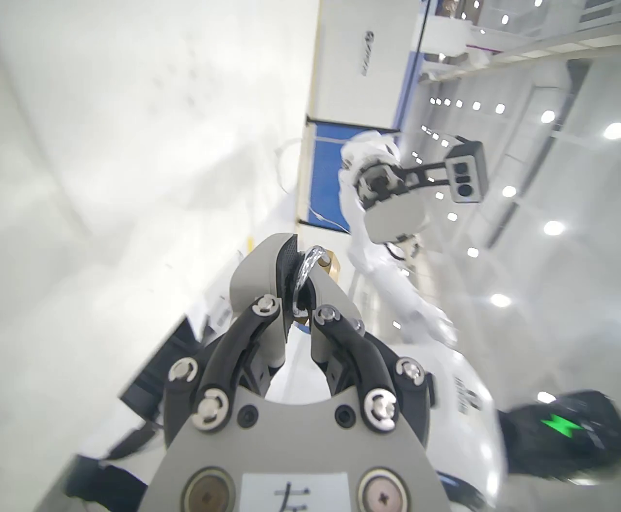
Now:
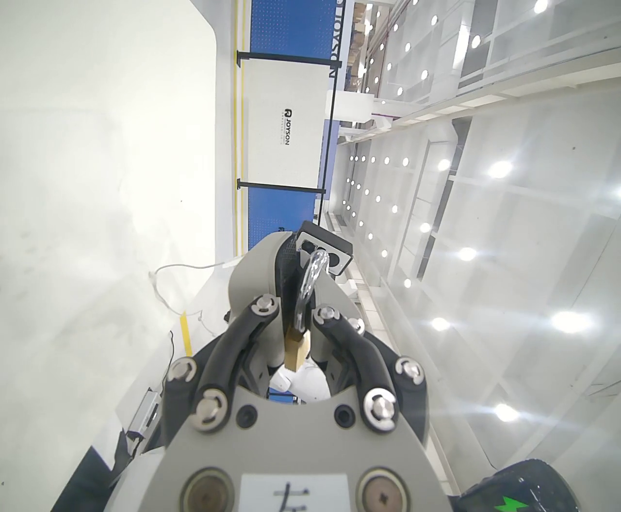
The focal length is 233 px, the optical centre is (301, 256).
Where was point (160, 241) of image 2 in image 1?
[271, 126]
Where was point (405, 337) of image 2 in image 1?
[456, 307]
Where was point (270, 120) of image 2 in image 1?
[350, 44]
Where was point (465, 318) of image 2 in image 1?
[531, 298]
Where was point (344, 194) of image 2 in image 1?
[416, 144]
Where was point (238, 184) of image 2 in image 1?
[307, 120]
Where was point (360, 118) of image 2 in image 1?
[451, 50]
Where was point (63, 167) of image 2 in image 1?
[232, 17]
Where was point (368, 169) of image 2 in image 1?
[452, 115]
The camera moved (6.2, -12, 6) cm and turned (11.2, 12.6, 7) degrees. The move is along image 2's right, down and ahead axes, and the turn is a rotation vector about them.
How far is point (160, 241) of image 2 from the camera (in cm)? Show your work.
Same point in image 1: (271, 126)
Lens distortion: small
With the camera's turn undone = (271, 126) rotated by (-11.2, -12.6, -7) degrees = (208, 182)
Shift in y = 182 - 241 = -59 px
Pixels from centre = 182 - 256 = -74 px
Depth = (focal length * move down - pixels from centre * move ahead) / shift = (233 * (-12) - (-74) * 6) / (-59) = (-2796 - (-444)) / (-59) = -2352 / (-59) = 39.9 cm
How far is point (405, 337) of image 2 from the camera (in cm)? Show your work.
Same point in image 1: (456, 307)
Lens distortion: small
With the camera's turn undone = (456, 307) rotated by (-11.2, -12.6, -7) degrees = (404, 333)
Shift in y = 333 - 337 = -4 px, too small to triangulate
Depth by eye: about 695.5 cm
